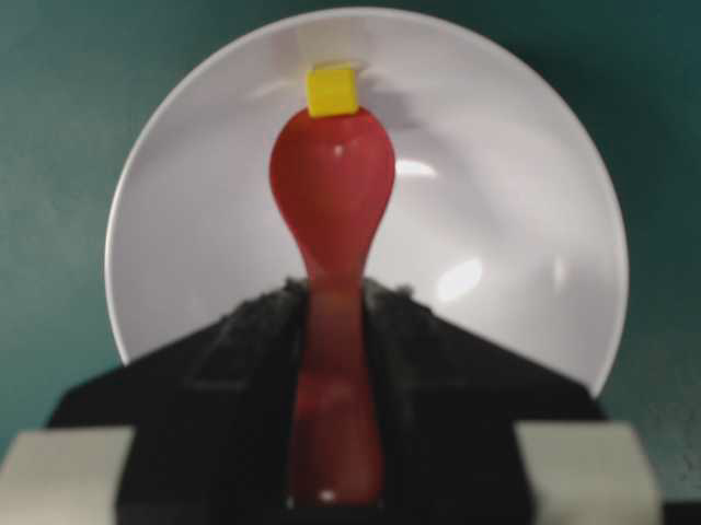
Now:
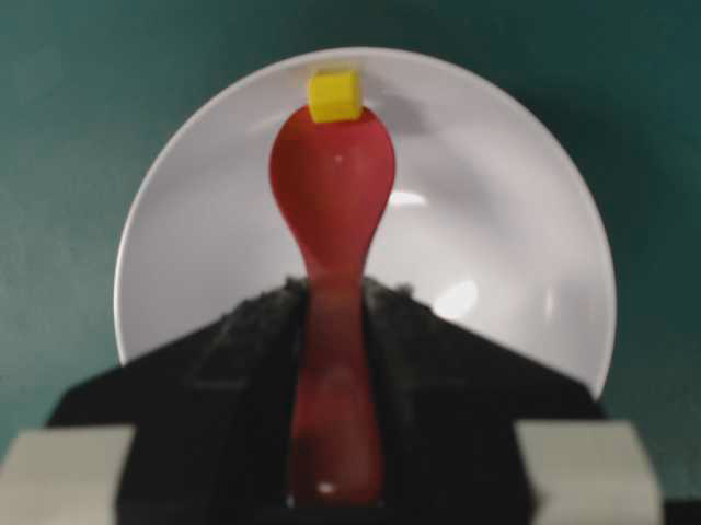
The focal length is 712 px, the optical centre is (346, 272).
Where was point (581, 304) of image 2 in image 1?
[589, 283]
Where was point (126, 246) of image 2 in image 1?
[116, 221]
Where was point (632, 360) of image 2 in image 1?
[636, 330]
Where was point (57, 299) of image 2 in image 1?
[46, 264]
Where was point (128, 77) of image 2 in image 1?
[112, 29]
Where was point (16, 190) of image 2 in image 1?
out of view
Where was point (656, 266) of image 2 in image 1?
[664, 234]
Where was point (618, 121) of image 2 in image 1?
[630, 82]
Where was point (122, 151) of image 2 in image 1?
[107, 110]
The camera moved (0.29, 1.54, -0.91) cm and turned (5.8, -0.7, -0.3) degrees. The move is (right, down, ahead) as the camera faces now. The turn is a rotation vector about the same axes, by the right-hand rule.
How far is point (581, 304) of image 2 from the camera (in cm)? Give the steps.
Match in image 1: (589, 283)
Lens distortion: small
With the camera's turn undone = (589, 283) rotated by (-5.8, 0.7, 0.3) degrees = (600, 357)
Shift in y = 357 - 304 = 53 px
Pixels from centre = 357 - 272 = 85 px
Depth = (focal length * move down - pixels from centre * move ahead) / shift = (712 * 1.54 - 85 * (-0.91)) / 53 = (1096.48 - (-77.35)) / 53 = 1173.83 / 53 = 22.1 cm
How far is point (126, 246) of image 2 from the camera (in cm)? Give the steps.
Match in image 1: (116, 221)
Lens distortion: small
With the camera's turn undone = (116, 221) rotated by (-5.8, 0.7, 0.3) degrees = (126, 292)
Shift in y = 292 - 246 = 46 px
Pixels from centre = 292 - 272 = 20 px
Depth = (focal length * move down - pixels from centre * move ahead) / shift = (712 * 1.54 - 20 * (-0.91)) / 46 = (1096.48 - (-18.2)) / 46 = 1114.68 / 46 = 24.2 cm
